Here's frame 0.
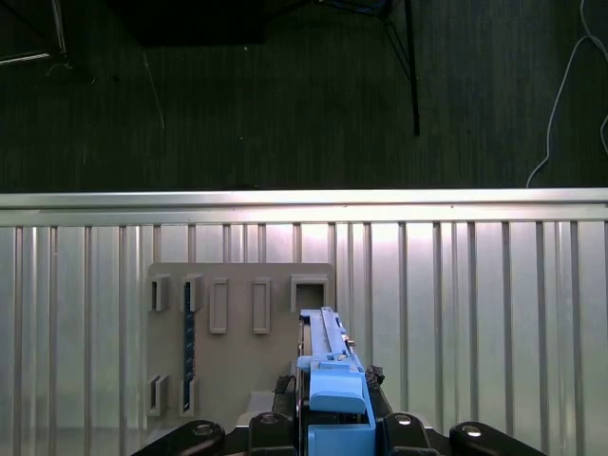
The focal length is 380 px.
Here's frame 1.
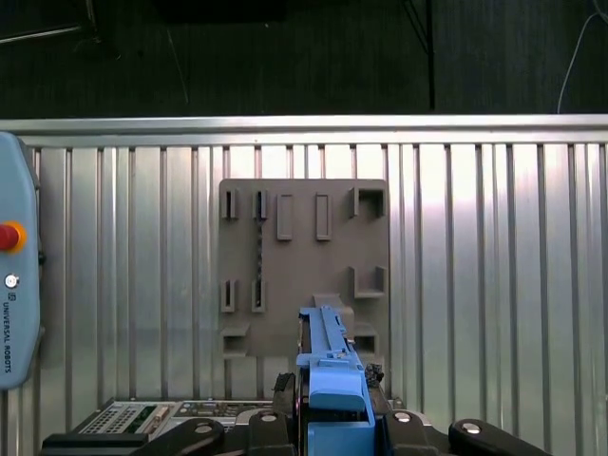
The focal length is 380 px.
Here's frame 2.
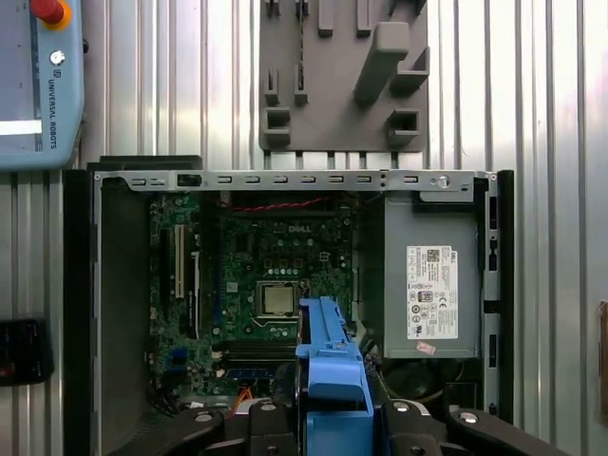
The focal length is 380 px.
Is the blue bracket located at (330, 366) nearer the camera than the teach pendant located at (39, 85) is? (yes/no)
yes
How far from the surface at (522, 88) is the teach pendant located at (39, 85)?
In the real scene, the teach pendant located at (39, 85) and the surface at (522, 88) are separated by 58.0 cm, point to point.
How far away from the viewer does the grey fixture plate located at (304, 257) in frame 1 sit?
Measured from the camera, the grey fixture plate located at (304, 257) in frame 1 is 45.5 cm away.
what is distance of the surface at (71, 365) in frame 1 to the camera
The depth at the surface at (71, 365) in frame 1 is 46.0 cm.
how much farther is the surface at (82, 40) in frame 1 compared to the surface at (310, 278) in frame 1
The camera's distance to the surface at (82, 40) in frame 1 is greater than its distance to the surface at (310, 278) in frame 1 by 83.0 cm.
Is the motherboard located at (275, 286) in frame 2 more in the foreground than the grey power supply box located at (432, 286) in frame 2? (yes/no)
no
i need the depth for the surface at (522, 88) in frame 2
The surface at (522, 88) in frame 2 has a depth from the camera of 46.9 cm.
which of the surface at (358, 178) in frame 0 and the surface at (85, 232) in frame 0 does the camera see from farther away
Comparing the surface at (85, 232) in frame 0 and the surface at (358, 178) in frame 0, the more distant object is the surface at (358, 178) in frame 0.
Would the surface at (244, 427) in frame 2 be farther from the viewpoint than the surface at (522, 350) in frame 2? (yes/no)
no
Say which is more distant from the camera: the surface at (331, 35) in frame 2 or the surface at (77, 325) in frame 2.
Seen from the camera, of the surface at (331, 35) in frame 2 and the surface at (77, 325) in frame 2 the further one is the surface at (331, 35) in frame 2.
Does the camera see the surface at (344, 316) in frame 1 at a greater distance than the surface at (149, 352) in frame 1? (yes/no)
no
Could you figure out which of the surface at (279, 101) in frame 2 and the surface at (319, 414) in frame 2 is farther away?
Of the surface at (279, 101) in frame 2 and the surface at (319, 414) in frame 2, the one with the larger depth is the surface at (279, 101) in frame 2.
